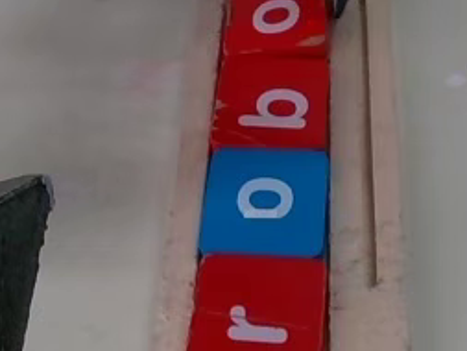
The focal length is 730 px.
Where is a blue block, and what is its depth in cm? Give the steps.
Position in the image: (263, 194)
Endpoints: (203, 200), (325, 204)
Apparent size = √((325 - 203)² + (204 - 200)²) = 122 px
Physical size ≈ 3.0 cm
Distance from the camera = focal length · physical size / apparent size = 730 · 3.0 / 122 = 18.0 cm
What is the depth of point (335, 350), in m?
0.160
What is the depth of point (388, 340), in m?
0.160
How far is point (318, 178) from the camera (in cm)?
17.8
